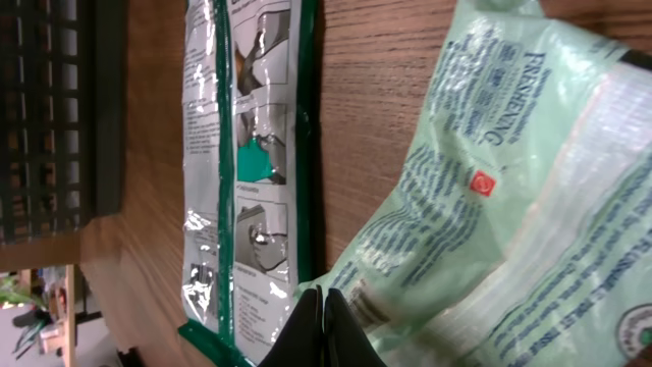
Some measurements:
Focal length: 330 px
What's the distance to the spot at pixel column 434, row 124 from the camera position? Tell me briefly.
=> The spot at pixel column 434, row 124 sits 10.8 cm from the camera.
What's the distance to the spot at pixel column 503, row 133 from the camera position? Tell me briefly.
=> The spot at pixel column 503, row 133 sits 9.3 cm from the camera.
What's the distance to the spot at pixel column 265, row 192 from the camera position? Tell me briefly.
=> The spot at pixel column 265, row 192 sits 16.8 cm from the camera.
What's the distance to the spot at pixel column 200, row 21 from the camera position? Tell me briefly.
=> The spot at pixel column 200, row 21 sits 21.5 cm from the camera.
